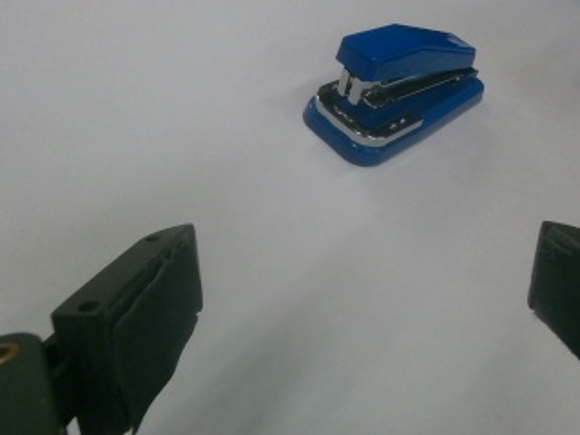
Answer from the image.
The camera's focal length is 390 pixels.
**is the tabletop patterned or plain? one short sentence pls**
The tabletop is plain, with no obvious pattern.

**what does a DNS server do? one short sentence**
It translates domain names into IP addresses.

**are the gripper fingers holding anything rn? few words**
No, they're empty.

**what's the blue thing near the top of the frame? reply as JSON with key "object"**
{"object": "stapler"}

**Is it more than 30 cm from the camera to the stapler at x=396, y=89? (Y/N)**
N.

